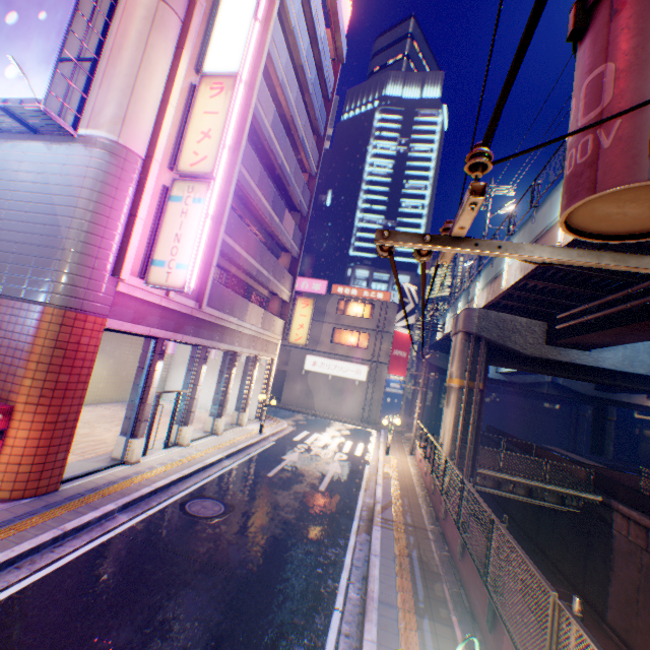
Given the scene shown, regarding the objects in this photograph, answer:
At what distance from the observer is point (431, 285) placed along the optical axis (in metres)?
4.75

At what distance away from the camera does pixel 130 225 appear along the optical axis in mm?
8875

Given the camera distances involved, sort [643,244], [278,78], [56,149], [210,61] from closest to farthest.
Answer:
1. [56,149]
2. [643,244]
3. [210,61]
4. [278,78]

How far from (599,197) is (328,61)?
1074 inches

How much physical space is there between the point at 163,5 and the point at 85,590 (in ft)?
46.1

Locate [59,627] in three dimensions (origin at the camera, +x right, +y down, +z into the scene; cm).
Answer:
(-395, 450, 484)

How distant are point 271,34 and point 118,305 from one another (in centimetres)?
1371

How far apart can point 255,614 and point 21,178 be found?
11.7 metres

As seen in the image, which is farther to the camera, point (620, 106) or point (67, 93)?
point (67, 93)

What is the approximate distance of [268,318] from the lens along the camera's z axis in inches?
771

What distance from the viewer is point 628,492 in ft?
55.8

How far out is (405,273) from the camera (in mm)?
60219

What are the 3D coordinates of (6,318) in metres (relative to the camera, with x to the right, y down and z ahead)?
(-7.84, -0.16, 8.00)

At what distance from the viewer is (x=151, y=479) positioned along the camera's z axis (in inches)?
387

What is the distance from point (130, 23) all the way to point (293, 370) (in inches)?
1058

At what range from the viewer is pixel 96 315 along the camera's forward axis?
8.51m

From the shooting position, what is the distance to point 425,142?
209ft

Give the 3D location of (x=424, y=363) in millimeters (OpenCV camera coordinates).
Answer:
(6337, 2437, 20797)

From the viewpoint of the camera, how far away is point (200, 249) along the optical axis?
948 centimetres

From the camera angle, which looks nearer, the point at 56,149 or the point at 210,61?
the point at 56,149

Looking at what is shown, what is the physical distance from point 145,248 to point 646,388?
82.0 feet

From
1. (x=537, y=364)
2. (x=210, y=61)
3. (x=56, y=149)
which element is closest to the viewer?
(x=56, y=149)

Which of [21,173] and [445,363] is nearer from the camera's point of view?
[21,173]
